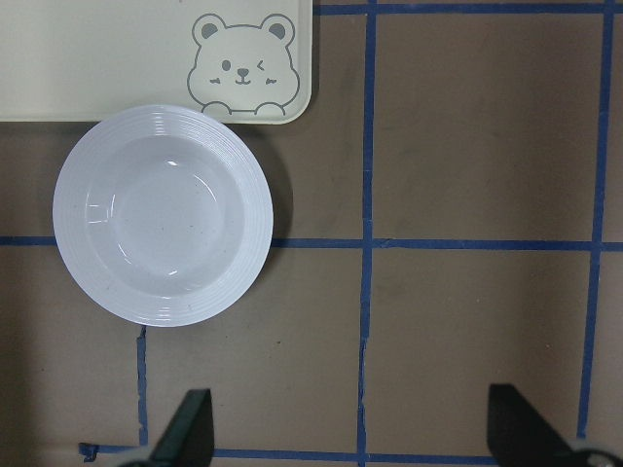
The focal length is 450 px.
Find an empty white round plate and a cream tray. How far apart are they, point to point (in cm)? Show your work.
Empty white round plate: pixel (164, 214), depth: about 47.8 cm
Cream tray: pixel (97, 58), depth: about 46.7 cm
Difference across the image: about 17.5 cm
Depth difference = 47.8 - 46.7 = 1.1 cm
Distance = sqrt(difference across the image^2 + depth difference^2) = sqrt(17.5^2 + 1.1^2) = 17.5 cm
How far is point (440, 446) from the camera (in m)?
0.497
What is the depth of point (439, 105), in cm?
46.2
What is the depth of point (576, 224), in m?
0.469
